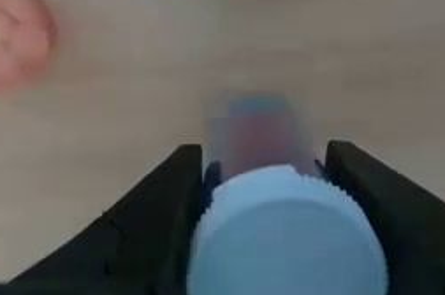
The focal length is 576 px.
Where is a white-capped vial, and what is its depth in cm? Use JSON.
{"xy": [287, 262], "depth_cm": 7.3}
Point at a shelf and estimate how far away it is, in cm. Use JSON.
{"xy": [130, 69], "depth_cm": 12.9}
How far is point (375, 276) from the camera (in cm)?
7.1
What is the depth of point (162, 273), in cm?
6.5
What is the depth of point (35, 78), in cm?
13.2
